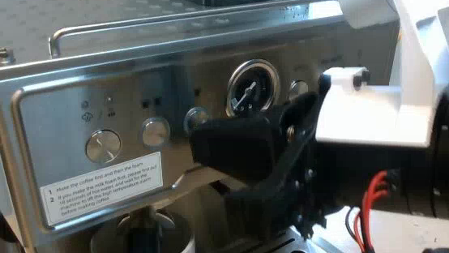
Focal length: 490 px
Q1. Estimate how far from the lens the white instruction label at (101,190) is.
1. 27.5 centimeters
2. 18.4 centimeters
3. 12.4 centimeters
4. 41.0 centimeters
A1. 1. 27.5 centimeters

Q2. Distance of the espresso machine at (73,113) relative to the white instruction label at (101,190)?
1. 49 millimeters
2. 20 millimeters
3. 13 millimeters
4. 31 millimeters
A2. 1. 49 millimeters

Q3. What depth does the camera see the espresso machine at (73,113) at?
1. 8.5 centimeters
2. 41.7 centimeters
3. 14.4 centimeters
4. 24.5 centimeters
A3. 4. 24.5 centimeters

